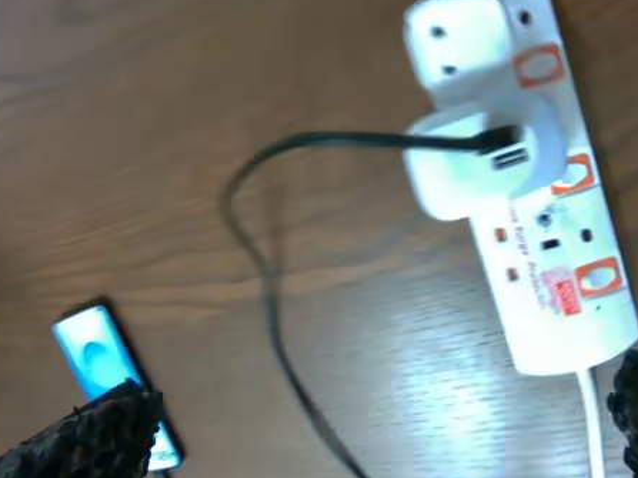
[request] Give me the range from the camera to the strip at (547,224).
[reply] 223mm
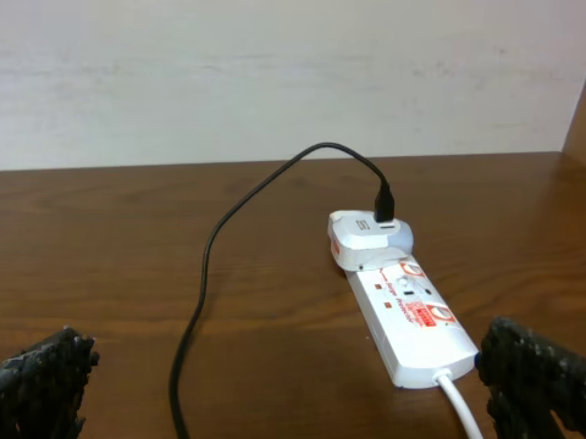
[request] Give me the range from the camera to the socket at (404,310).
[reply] 313mm
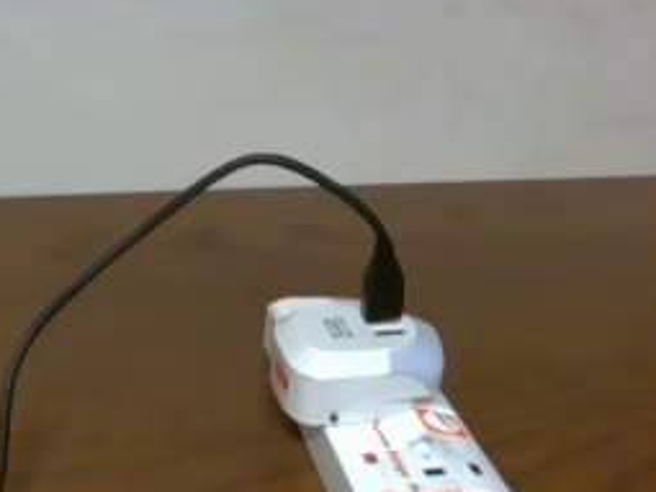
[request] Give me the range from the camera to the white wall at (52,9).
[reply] 545mm
